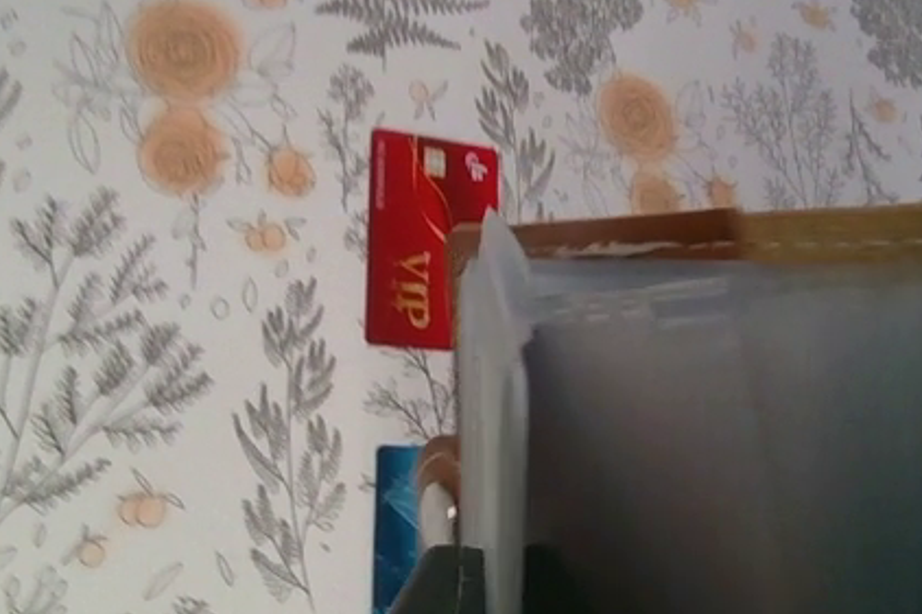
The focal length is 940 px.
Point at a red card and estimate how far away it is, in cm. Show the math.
Pixel: (429, 173)
Endpoints: (428, 349), (436, 141)
Size in the image = sqrt((436 - 428)**2 + (349 - 141)**2) = 208 px
Real size ~ 8.3 cm
Depth = focal length * real size / size in the image = 940 * 8.3 / 208 = 37.5 cm
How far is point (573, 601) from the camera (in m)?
0.08
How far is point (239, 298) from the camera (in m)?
0.32
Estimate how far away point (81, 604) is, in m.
0.28
